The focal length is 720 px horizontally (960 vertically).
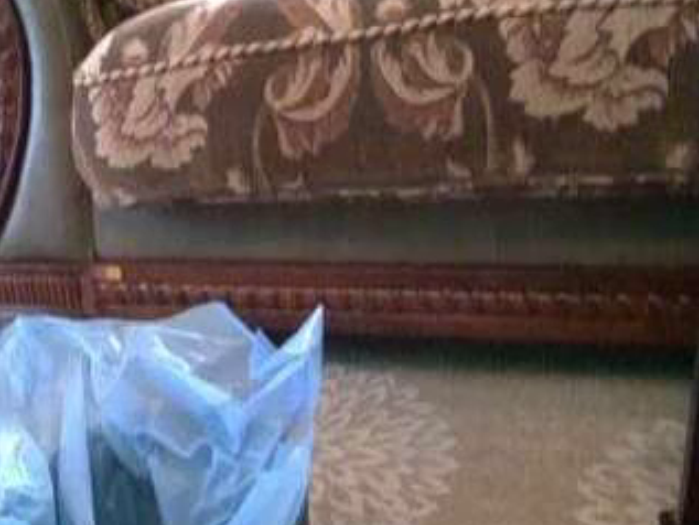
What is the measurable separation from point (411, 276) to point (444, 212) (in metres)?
0.090

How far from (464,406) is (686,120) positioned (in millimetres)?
417

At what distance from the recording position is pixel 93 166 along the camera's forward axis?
1091 mm

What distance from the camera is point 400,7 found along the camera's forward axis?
3.248 feet

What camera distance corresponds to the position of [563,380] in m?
1.149

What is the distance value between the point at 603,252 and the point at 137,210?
2.341 feet

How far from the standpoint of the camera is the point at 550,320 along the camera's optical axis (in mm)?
1074

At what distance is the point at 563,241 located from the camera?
1.054 m

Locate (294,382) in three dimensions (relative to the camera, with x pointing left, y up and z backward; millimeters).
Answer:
(40, -65, -512)

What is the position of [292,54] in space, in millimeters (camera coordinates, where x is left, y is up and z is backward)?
(82, 214, -1012)

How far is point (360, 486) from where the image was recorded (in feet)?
3.162

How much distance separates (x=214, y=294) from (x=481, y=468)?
477 mm

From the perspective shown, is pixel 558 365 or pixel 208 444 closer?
pixel 208 444

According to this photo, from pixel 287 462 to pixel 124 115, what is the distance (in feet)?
2.305

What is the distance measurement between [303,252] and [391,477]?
0.311 metres

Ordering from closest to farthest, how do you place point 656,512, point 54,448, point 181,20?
point 54,448 < point 656,512 < point 181,20

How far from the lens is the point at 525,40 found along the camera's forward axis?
943 mm

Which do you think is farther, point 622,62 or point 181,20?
point 181,20

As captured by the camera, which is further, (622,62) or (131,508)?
(622,62)

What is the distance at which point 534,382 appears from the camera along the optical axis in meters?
1.148

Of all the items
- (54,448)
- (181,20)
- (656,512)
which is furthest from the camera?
(181,20)

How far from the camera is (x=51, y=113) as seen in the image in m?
1.166

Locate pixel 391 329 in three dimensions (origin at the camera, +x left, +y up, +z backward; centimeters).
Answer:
(-6.3, -8.0, -112.8)
